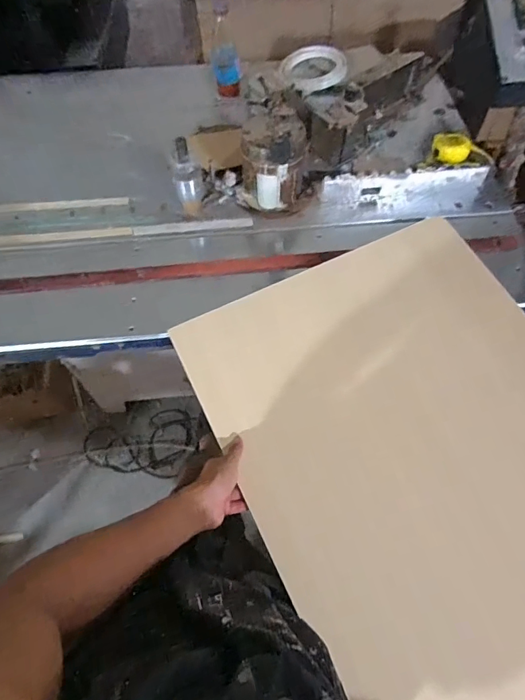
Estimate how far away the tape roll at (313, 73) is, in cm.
108.3
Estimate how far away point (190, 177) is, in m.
0.777
